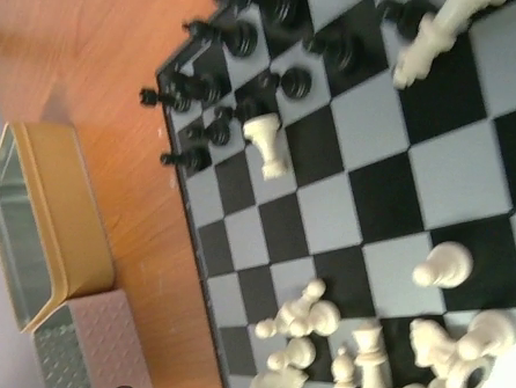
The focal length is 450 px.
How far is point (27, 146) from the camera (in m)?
0.424
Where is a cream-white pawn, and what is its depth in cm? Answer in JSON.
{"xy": [492, 334], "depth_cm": 15.2}
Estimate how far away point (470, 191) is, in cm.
15.9
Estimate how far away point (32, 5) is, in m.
0.493
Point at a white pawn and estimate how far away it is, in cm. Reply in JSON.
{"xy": [448, 265], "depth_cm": 15.8}
